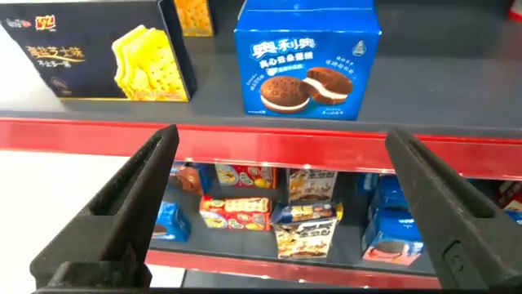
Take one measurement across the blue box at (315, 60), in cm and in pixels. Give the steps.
True span ≈ 10.9 cm
Opposite edges: (238, 60), (373, 60)
Apparent span = 373 − 238 = 135 px
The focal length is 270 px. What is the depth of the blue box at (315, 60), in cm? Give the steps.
Distance from the camera = focal length × true span / apparent span = 270 × 10.9 / 135 = 21.8 cm
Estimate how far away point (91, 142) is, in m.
0.295
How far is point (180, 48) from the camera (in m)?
0.264
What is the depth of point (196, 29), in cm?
38.3
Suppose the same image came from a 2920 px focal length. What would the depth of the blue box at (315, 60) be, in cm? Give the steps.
Distance from the camera = focal length × true span / apparent span = 2920 × 10.9 / 135 = 235.8 cm
